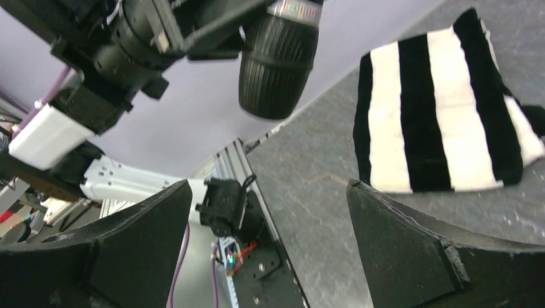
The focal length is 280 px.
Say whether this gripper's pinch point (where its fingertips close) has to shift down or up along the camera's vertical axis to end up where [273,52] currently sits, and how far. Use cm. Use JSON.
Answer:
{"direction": "up", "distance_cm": 7.2}

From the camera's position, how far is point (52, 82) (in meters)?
0.557

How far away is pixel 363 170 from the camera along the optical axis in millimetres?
478

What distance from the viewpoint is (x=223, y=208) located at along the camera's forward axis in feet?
1.478

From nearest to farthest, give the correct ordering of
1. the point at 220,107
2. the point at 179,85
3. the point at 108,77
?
1. the point at 108,77
2. the point at 179,85
3. the point at 220,107

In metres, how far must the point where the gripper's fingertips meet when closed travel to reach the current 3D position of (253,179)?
0.498

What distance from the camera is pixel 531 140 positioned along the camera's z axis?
352 mm

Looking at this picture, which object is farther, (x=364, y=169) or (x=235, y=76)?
(x=235, y=76)

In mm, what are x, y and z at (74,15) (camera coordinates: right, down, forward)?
(-148, -105, 207)

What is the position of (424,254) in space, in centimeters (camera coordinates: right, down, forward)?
(4.2, 2.7, 7.6)

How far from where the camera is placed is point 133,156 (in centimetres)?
72.6

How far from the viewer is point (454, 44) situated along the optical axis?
0.525 m

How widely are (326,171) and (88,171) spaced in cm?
41.4

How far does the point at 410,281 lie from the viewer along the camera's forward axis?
83 millimetres

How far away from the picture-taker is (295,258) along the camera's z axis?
0.476m

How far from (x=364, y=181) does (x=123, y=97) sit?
14.67 inches

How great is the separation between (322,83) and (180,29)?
664 millimetres

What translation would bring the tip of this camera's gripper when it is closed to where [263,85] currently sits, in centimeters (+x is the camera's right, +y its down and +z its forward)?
(-0.3, -5.6, 1.0)

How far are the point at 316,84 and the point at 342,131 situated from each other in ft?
0.763

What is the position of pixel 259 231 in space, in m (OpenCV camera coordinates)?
(-0.023, 0.148, 0.531)

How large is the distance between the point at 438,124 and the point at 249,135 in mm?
490

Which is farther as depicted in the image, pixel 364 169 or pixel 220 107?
pixel 220 107

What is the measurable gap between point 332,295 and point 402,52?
19.88 inches

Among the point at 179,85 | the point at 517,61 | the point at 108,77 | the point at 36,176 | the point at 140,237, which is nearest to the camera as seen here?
the point at 140,237

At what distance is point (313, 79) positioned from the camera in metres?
0.762

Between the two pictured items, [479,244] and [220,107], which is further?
[220,107]

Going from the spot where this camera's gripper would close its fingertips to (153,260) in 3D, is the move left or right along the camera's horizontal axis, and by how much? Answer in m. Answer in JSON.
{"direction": "left", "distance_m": 0.042}
